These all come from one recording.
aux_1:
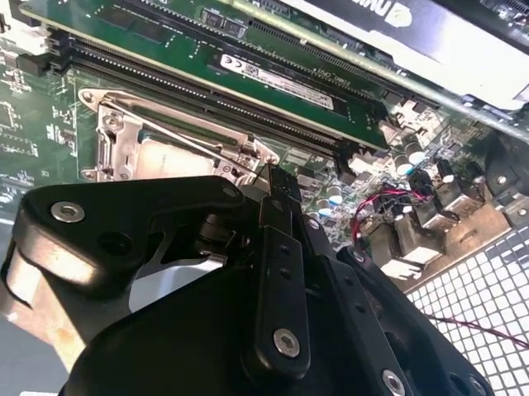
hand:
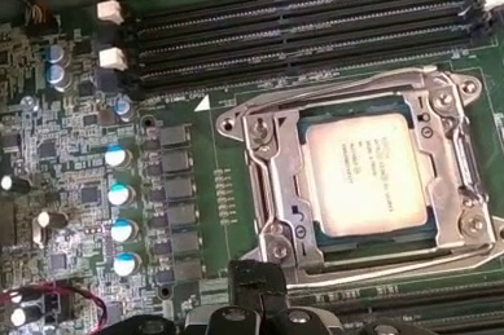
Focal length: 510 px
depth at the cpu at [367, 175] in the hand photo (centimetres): 18.5
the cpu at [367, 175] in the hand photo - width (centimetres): 4.0
